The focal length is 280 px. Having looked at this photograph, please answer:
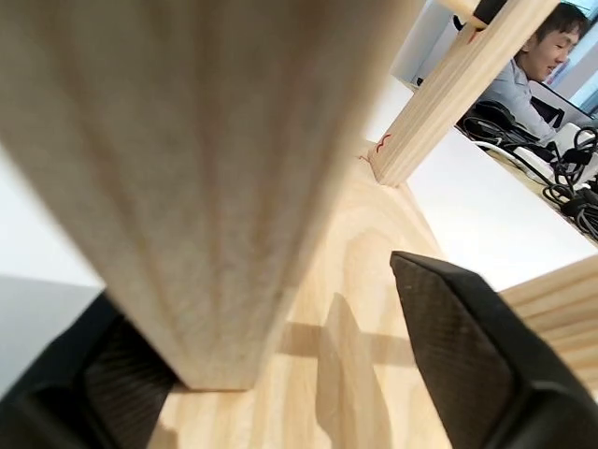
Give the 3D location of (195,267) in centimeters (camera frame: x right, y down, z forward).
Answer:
(-1.6, 0.4, 4.5)

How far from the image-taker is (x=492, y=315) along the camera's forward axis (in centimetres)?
5.9

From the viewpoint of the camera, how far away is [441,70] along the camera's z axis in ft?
0.643

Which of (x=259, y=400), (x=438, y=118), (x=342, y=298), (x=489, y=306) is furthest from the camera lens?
(x=438, y=118)

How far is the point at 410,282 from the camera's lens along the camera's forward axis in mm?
83

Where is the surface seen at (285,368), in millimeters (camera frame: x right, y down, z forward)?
(-4, 42, 94)

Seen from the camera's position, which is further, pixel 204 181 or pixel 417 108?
pixel 417 108

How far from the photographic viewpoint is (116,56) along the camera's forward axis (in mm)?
26

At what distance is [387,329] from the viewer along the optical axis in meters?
0.120

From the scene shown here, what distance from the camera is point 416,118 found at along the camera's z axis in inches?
8.23

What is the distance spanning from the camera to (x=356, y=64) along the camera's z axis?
0.028m

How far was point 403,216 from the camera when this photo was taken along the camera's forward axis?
0.664ft

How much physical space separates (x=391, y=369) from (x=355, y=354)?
0.015 metres

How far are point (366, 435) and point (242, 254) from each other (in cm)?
7.9

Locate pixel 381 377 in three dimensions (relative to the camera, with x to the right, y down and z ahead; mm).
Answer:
(30, 50, 104)

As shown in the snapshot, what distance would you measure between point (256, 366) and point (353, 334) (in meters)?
0.053

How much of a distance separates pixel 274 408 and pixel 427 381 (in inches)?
1.74

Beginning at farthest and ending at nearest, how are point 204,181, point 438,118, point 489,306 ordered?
point 438,118 → point 489,306 → point 204,181

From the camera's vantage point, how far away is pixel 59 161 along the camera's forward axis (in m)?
0.031

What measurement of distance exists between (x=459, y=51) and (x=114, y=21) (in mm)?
234

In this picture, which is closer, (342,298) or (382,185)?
(342,298)

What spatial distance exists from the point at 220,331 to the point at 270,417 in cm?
4.1

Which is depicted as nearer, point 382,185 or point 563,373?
point 563,373
